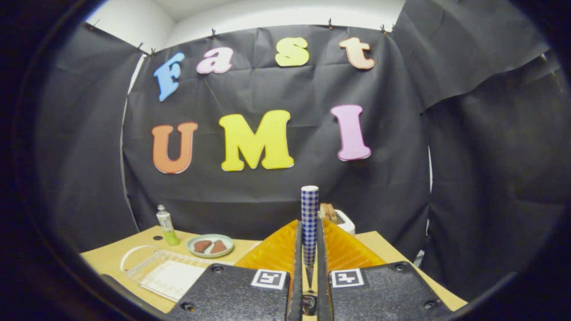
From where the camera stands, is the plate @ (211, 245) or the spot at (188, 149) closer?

The plate @ (211, 245) is closest.

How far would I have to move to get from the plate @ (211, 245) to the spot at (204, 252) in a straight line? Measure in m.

0.070 m

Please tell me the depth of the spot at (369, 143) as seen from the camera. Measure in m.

That's 0.805 m.

